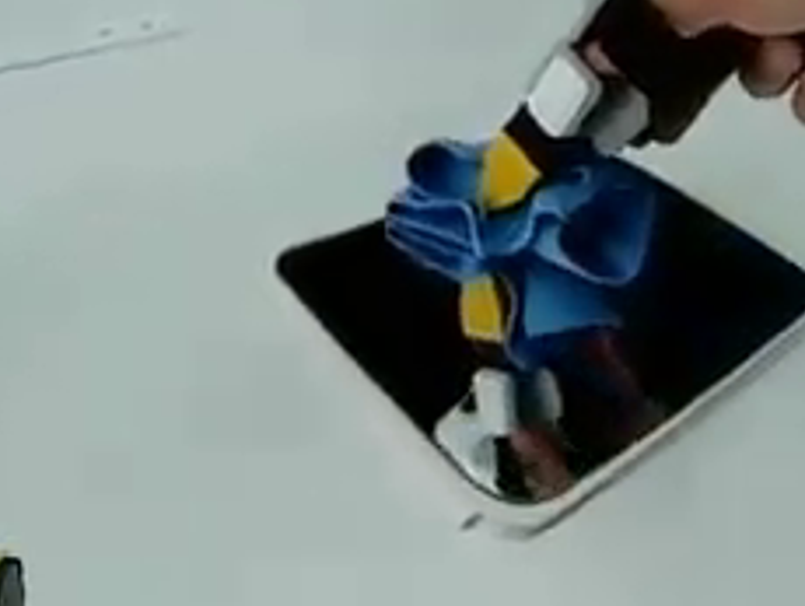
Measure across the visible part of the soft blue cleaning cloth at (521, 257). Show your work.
Physical span ≈ 11.2 cm
Endpoints: (393, 244), (637, 270)
Apparent span = √((637 − 393)² + (270 − 244)²) = 245 px
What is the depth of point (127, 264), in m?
0.318
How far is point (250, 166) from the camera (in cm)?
39.8
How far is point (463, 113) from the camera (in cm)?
48.6
